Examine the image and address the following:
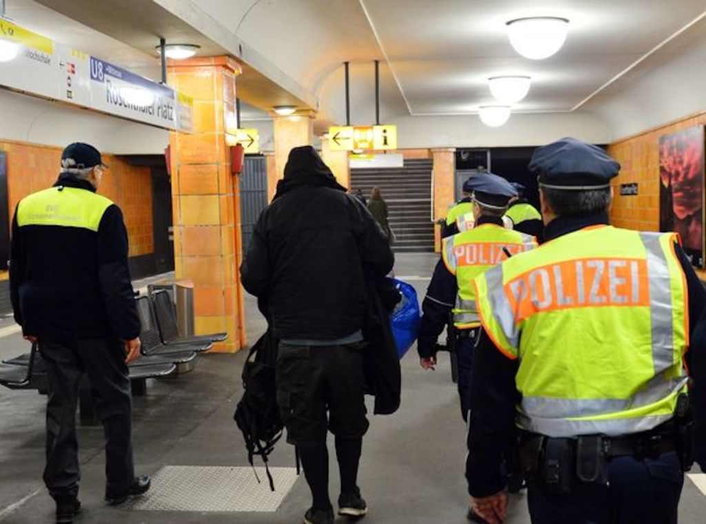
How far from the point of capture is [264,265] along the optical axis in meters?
3.34

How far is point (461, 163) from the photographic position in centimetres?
1959

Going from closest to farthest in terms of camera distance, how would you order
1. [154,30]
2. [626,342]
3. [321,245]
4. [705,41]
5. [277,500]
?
1. [626,342]
2. [321,245]
3. [277,500]
4. [154,30]
5. [705,41]

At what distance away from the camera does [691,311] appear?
198 centimetres

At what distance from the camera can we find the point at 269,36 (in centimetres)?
850

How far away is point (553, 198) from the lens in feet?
6.65

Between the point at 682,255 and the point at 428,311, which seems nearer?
the point at 682,255

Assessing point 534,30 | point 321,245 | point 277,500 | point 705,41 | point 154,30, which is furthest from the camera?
point 705,41

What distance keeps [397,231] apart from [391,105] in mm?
5935

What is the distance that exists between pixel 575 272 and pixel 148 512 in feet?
8.72

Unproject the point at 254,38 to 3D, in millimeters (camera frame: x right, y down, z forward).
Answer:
(-1008, -2280, 8109)

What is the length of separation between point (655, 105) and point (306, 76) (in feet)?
22.6

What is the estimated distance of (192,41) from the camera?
6.69 m

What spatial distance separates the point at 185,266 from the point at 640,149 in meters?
11.0

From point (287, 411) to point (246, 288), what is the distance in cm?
56

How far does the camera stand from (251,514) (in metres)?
3.75

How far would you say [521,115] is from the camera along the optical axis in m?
18.6

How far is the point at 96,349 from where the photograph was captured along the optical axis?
3.66 metres

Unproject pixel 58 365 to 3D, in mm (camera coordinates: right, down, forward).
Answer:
(-1357, 475, 3664)

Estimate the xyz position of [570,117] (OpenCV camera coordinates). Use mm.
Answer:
(5044, -3350, 18453)

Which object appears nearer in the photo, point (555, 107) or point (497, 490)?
point (497, 490)

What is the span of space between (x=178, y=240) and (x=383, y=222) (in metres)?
6.04

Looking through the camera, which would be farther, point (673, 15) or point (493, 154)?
point (493, 154)
